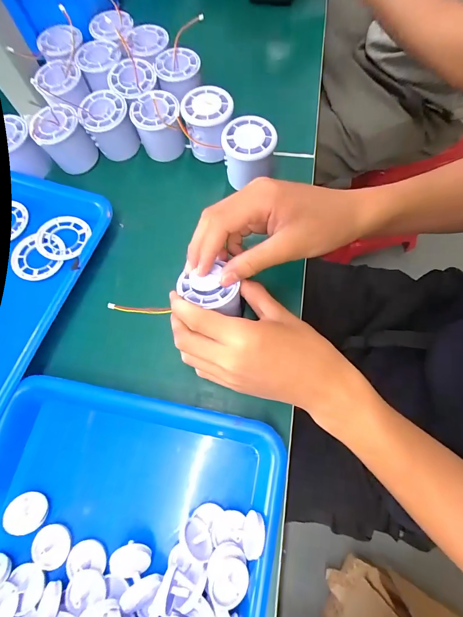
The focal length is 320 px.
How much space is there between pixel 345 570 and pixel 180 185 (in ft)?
3.026

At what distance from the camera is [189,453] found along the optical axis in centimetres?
29.4

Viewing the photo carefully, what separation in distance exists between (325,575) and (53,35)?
3.930 ft

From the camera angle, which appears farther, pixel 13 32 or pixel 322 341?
pixel 13 32

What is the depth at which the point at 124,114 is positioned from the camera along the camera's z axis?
355 mm

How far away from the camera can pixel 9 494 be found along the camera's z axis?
11.23 inches

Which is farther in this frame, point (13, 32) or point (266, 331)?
point (13, 32)

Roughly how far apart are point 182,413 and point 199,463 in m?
0.050

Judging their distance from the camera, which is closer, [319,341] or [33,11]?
[319,341]

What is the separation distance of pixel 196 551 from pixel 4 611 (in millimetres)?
151

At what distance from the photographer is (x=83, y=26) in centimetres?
42.0

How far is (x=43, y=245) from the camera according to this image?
0.353 metres

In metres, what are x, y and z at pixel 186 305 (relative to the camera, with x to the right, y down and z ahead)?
(-0.037, -0.002, 0.261)

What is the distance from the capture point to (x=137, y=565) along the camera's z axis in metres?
0.254

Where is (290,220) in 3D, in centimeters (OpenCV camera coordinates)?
(4.6, -6.8, 25.0)

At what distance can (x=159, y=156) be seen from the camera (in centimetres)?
39.7

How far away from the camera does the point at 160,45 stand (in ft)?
1.274

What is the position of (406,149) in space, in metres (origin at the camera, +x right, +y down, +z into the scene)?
(0.350, -0.319, 0.643)

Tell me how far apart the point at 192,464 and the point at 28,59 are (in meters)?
0.485

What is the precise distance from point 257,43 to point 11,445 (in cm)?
59.6

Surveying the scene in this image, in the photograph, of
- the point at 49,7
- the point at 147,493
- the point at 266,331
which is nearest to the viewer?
the point at 266,331

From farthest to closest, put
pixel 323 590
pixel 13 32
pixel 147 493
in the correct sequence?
1. pixel 323 590
2. pixel 13 32
3. pixel 147 493

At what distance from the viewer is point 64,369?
32.7 cm
